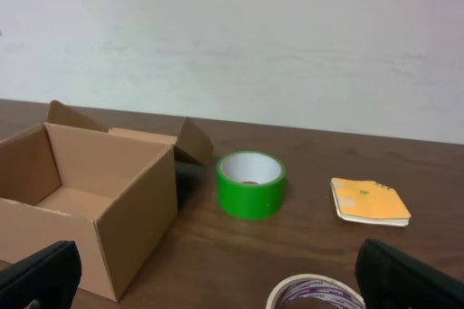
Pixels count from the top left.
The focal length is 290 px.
Which 3D move takes the green tape roll at pixel (250, 171) to the box at pixel (71, 182), stated as camera left/right, up/down and forward/back distances? I need it in inches. Use signs: + is right and up and forward. (-10.0, -0.6, -0.3)
If the robot moves its gripper to the right, does the gripper move away from the yellow spiral notepad? Return a boolean. False
